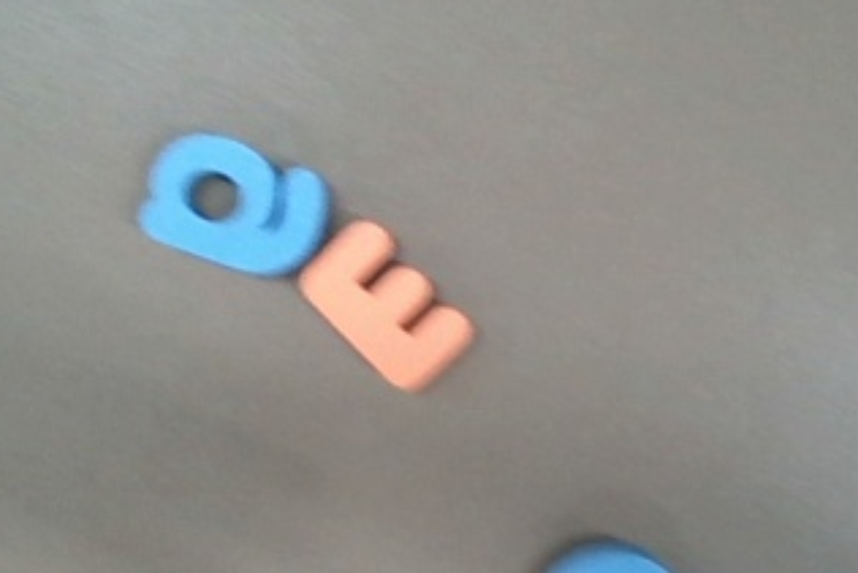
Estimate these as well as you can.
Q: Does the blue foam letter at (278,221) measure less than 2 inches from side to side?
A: yes
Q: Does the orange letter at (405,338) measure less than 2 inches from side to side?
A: yes
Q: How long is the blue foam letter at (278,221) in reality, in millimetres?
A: Estimated 36 millimetres.
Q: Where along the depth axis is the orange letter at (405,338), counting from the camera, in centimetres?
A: 21 centimetres or so.
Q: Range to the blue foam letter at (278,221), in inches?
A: It's roughly 8 inches from the lens.
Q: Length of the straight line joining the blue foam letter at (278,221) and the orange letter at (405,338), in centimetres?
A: ~3 centimetres
